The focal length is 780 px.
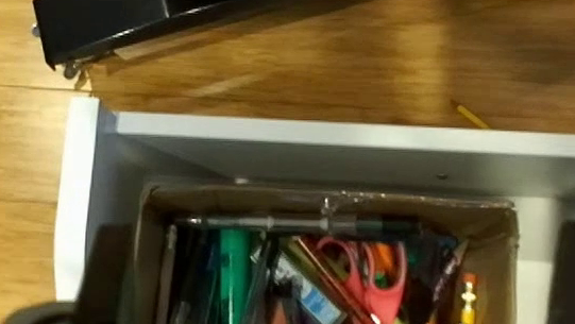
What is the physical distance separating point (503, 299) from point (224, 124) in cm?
17.6

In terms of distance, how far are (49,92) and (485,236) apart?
2.002 feet

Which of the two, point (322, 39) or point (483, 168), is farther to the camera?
point (322, 39)

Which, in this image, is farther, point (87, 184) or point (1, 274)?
point (1, 274)

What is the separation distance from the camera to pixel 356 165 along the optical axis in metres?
0.443

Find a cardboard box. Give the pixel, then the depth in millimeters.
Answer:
(500,322), 434 millimeters

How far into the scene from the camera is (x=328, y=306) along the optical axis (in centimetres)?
46.0

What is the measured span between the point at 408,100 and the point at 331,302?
48.2cm

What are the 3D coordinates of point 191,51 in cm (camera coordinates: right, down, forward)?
(-11.4, -13.1, 91.6)

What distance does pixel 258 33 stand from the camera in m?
0.919

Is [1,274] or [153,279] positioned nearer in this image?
[153,279]

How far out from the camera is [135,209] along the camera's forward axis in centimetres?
45.4

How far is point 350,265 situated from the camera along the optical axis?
0.480m

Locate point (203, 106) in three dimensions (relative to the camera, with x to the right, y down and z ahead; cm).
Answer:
(-9.9, -6.4, 90.3)

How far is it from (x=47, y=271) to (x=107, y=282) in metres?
0.782

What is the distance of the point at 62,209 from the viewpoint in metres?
0.396

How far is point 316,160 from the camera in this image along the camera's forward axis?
0.443 m

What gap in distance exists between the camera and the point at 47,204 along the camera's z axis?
87.9cm
